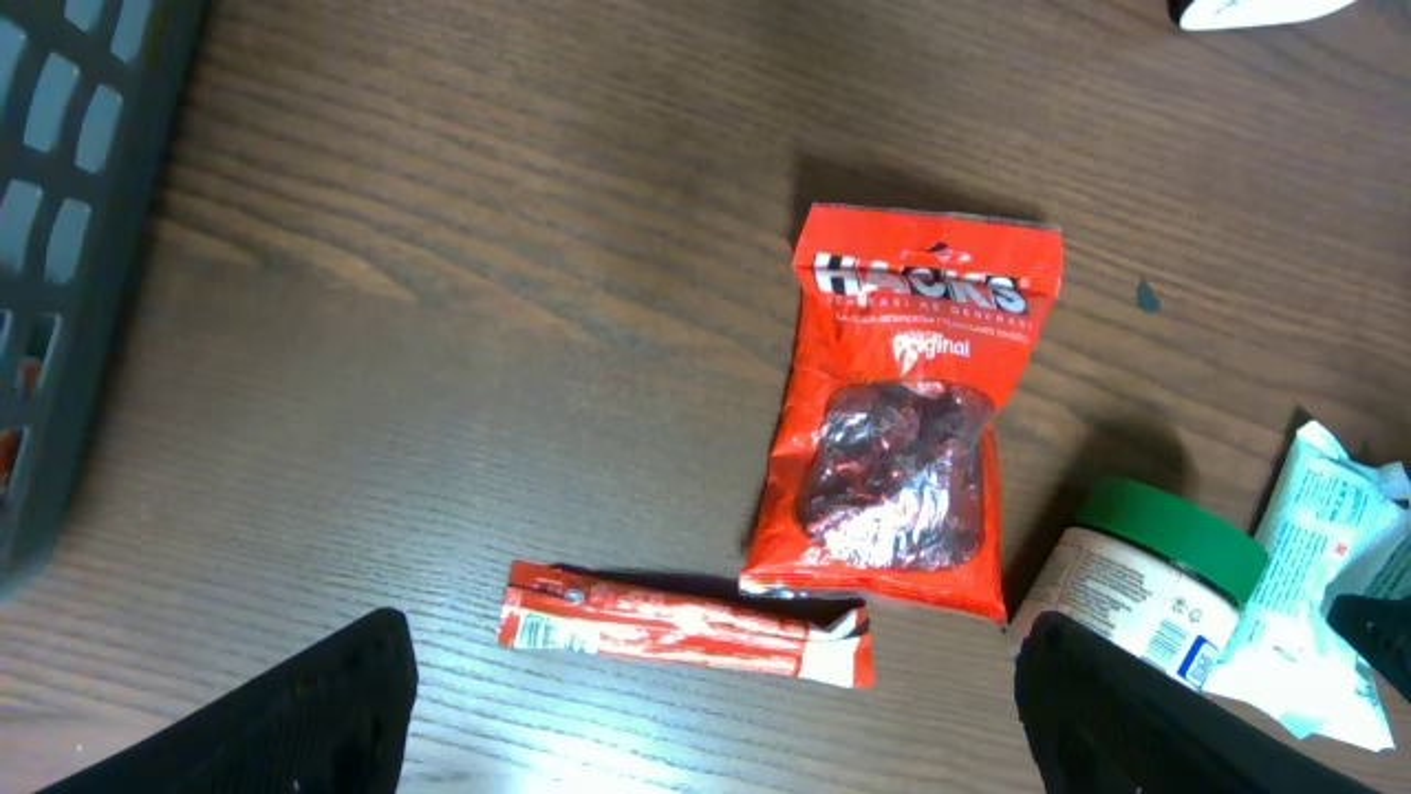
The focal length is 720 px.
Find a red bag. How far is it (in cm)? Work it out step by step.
Position in the image: (929, 285)
Opposite edges: (874, 592), (936, 214)
Size in pixels = √((936 - 874)² + (592 - 214)²) = 383 px
Actual size ≈ 15.2 cm
Distance = focal length × actual size / size in pixels = 720 × 15.2 / 383 = 28.6 cm
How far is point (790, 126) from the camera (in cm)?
30.1
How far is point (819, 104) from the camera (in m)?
0.30
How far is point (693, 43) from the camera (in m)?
0.29
